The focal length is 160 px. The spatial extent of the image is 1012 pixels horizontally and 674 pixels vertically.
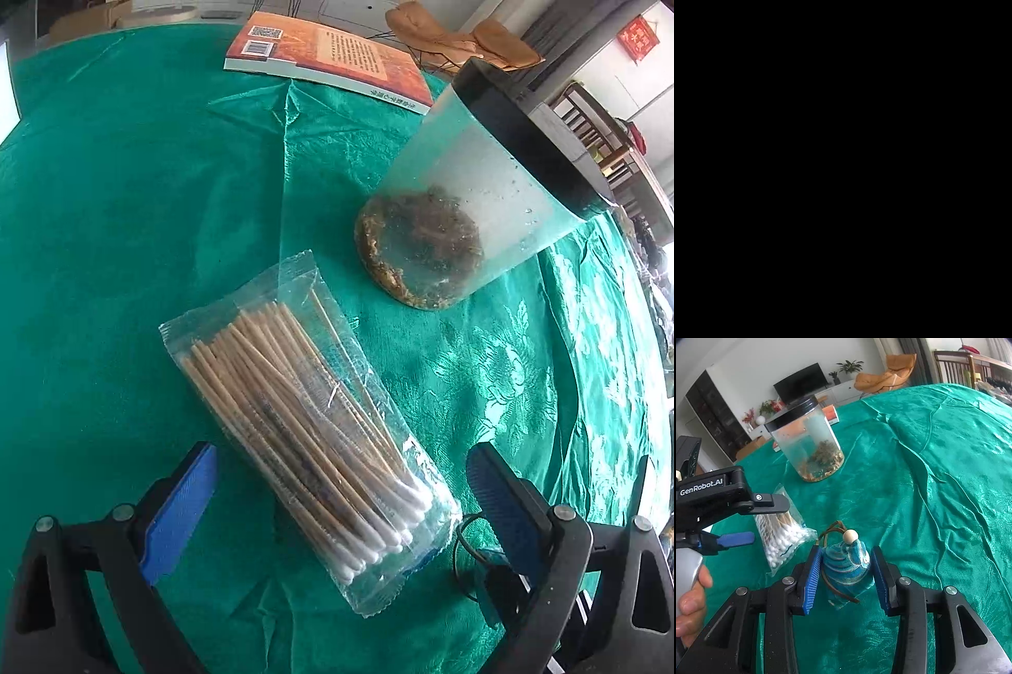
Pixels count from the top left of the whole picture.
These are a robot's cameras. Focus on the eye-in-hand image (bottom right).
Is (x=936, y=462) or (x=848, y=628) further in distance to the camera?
(x=936, y=462)

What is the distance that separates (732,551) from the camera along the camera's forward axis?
0.734 ft

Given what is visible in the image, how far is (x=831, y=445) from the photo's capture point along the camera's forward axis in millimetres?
225

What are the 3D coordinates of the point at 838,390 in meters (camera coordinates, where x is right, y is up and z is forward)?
(-0.101, 1.907, 2.139)

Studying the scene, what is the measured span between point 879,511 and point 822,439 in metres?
0.13

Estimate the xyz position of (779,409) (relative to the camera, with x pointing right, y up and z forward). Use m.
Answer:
(-1.129, 1.704, 2.288)

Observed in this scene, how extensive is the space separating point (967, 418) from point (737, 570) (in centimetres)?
50.4

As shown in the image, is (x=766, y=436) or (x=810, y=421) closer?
(x=810, y=421)

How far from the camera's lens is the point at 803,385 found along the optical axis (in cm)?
209.9

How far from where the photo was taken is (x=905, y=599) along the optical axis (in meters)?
0.06

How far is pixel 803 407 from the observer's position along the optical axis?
169 millimetres

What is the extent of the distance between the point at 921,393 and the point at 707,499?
22.33 inches

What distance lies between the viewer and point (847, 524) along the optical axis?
17.3 cm

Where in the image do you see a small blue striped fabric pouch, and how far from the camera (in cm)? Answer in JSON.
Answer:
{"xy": [847, 565], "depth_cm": 9.4}

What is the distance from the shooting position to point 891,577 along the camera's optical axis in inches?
3.02

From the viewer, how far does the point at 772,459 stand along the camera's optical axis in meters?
0.40

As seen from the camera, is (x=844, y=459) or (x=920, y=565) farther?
(x=844, y=459)

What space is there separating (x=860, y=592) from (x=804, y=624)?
7.2 centimetres
